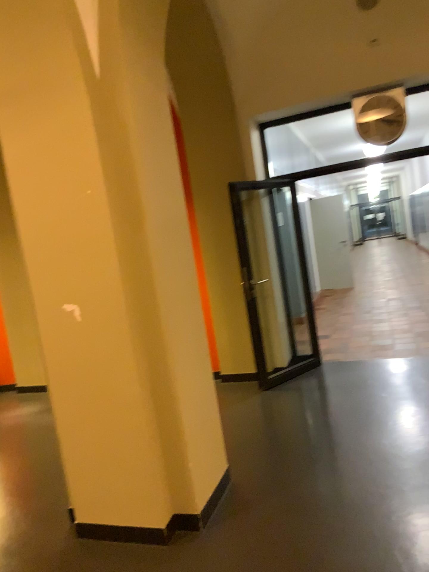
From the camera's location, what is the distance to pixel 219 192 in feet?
15.8

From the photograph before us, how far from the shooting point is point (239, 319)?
16.1ft

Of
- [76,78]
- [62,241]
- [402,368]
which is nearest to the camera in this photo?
[76,78]

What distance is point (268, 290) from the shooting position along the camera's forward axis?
15.7ft

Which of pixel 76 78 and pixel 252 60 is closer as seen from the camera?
pixel 76 78

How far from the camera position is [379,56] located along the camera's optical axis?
430cm

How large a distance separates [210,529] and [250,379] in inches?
97.1

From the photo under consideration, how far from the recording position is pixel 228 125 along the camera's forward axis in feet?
15.5

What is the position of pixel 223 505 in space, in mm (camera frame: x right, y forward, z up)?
(56, 2688, -1271)

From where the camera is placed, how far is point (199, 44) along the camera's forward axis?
4.48 meters

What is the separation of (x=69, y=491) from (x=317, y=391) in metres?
2.44

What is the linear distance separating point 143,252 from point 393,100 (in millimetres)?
3178

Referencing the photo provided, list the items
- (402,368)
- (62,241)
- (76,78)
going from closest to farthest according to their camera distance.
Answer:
1. (76,78)
2. (62,241)
3. (402,368)

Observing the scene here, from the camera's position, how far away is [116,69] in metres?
2.34

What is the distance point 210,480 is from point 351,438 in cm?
111

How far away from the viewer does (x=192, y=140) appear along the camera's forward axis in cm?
479

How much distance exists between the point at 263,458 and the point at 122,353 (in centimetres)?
140

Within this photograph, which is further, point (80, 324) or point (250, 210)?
point (250, 210)

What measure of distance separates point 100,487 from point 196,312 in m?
1.07

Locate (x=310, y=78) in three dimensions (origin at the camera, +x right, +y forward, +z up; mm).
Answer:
(920, 4512, 1909)

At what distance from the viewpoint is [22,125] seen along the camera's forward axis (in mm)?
2393

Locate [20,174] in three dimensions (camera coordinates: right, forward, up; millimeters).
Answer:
(-991, 2441, 540)

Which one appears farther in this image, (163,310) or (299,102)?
(299,102)
